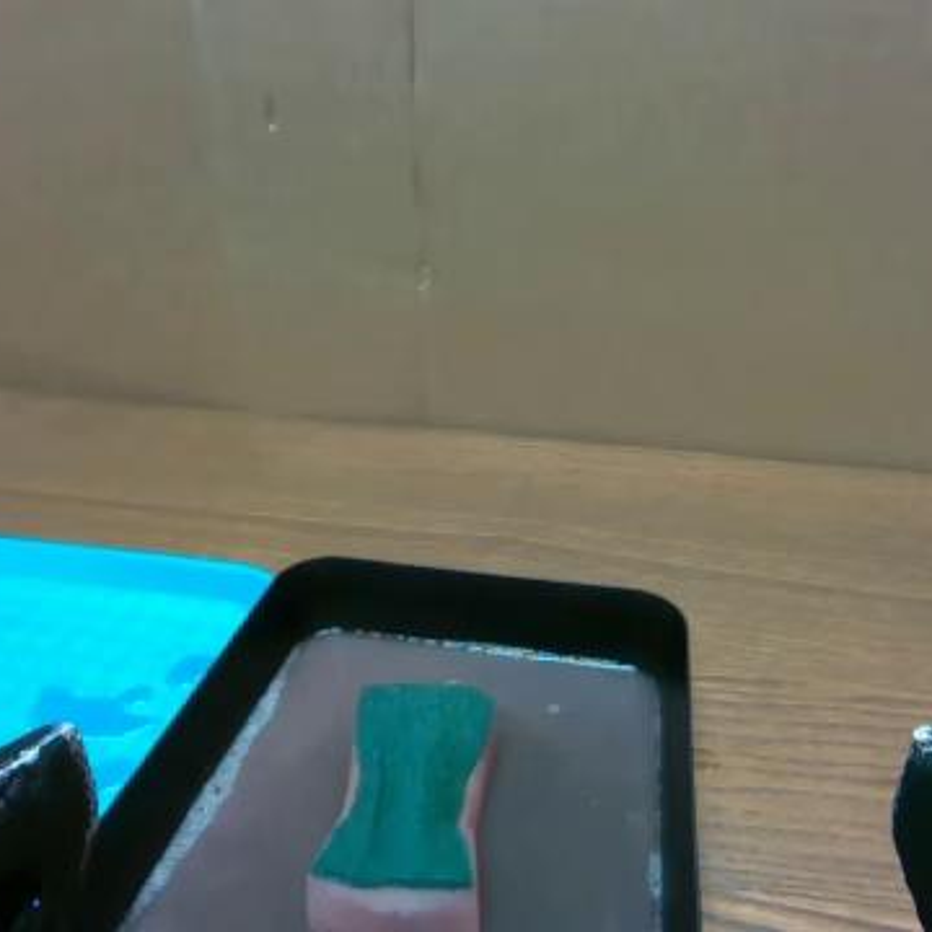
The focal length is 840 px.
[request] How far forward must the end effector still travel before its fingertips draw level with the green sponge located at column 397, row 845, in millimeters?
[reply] 123 millimeters
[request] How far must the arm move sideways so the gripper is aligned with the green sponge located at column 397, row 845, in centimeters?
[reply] 3.1 centimeters to the left
